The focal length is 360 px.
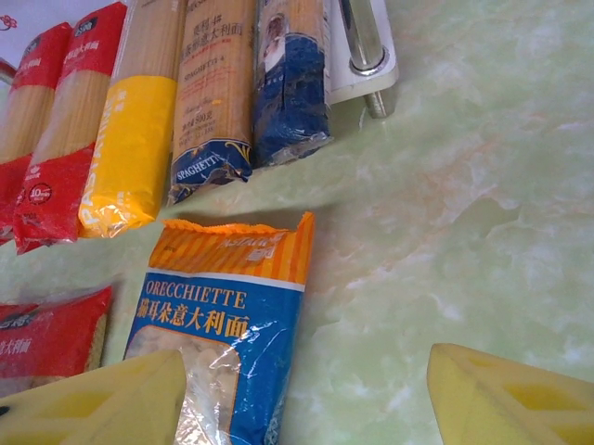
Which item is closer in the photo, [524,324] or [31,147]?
[524,324]

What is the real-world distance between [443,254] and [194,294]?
0.637ft

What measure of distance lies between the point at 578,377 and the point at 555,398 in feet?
0.69

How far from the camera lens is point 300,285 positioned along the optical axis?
0.854 feet

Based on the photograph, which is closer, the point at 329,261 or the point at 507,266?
the point at 507,266

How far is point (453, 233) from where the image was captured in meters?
0.28

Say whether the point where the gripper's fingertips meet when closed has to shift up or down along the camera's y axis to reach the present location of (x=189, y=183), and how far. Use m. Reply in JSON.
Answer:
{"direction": "up", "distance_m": 0.068}

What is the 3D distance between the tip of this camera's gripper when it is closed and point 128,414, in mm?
43

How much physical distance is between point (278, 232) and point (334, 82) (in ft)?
0.42

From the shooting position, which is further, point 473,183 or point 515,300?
point 473,183

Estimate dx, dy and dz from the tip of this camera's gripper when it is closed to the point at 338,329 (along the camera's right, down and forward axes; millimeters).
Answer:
(29, 49, 196)

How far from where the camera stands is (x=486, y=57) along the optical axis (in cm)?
31.9

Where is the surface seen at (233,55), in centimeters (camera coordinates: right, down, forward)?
(-5.5, -14.0, 30.0)

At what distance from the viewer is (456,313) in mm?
262

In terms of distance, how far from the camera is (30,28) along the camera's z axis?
546 millimetres

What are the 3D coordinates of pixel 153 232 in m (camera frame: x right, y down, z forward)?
(-0.161, 0.010, 0.396)

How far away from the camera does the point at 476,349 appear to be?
0.25 m

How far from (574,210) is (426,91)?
0.516 feet

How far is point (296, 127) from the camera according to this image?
0.24 metres

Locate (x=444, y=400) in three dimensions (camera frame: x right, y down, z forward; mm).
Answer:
(34, 42, 84)

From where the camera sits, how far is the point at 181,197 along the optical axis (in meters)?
0.30

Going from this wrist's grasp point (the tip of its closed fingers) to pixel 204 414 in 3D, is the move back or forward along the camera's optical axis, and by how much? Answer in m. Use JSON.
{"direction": "forward", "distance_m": 0.158}

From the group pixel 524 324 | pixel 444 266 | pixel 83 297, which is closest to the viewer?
pixel 524 324

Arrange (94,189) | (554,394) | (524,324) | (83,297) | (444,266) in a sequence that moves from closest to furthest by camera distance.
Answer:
(554,394) < (524,324) < (444,266) < (94,189) < (83,297)

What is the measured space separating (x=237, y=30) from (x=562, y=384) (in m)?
0.33

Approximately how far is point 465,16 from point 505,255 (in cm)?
23.4

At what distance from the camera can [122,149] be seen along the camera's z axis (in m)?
0.31
